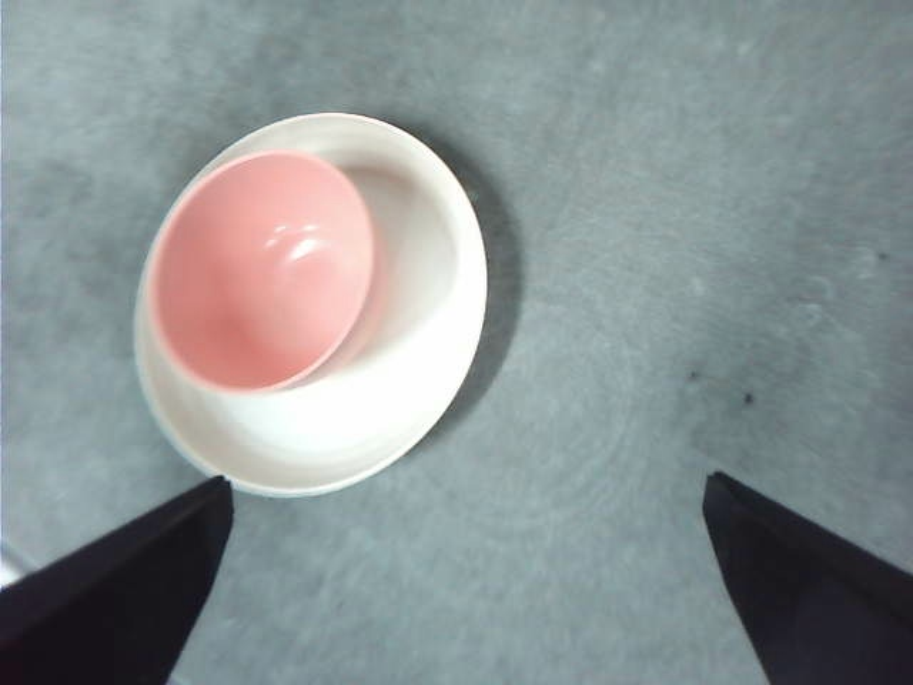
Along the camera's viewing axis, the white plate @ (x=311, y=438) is 33.5 centimeters out.
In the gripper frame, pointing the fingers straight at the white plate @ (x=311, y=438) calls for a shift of 8.2 centimeters left and 9.7 centimeters down.
